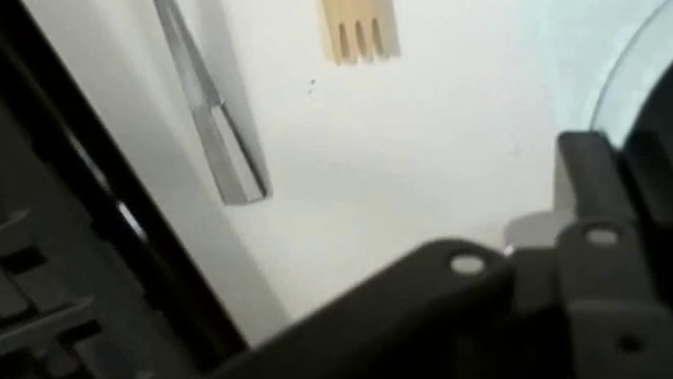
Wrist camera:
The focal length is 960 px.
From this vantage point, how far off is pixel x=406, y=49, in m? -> approx. 0.409 m
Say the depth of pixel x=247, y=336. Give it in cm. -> approx. 49.6 cm
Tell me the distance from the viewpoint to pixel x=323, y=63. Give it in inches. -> approx. 16.2 in
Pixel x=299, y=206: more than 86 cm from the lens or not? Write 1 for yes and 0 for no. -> 0
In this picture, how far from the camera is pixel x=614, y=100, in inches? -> approx. 6.4 in
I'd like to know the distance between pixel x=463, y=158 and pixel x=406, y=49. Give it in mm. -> approx. 64 mm
